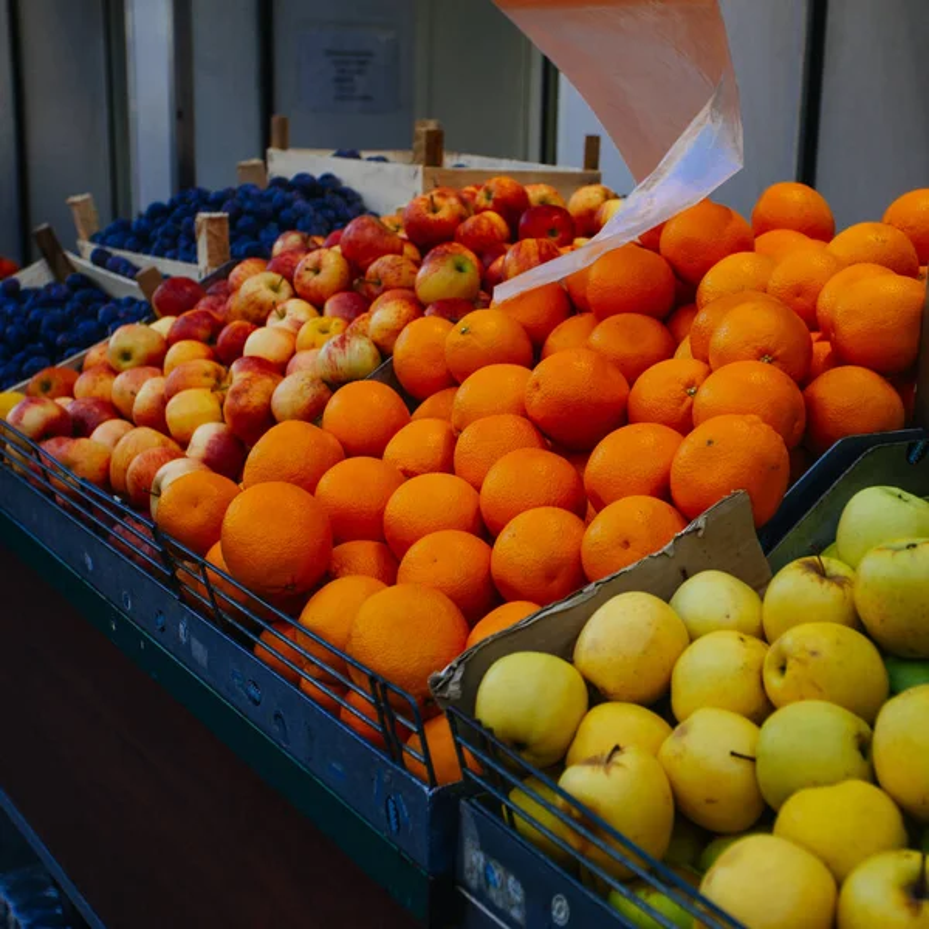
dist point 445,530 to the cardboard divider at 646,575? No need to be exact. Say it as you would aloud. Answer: twenty-one centimetres
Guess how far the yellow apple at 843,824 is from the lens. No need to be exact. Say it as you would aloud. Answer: ninety-two centimetres
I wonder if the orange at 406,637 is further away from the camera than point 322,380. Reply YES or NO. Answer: NO
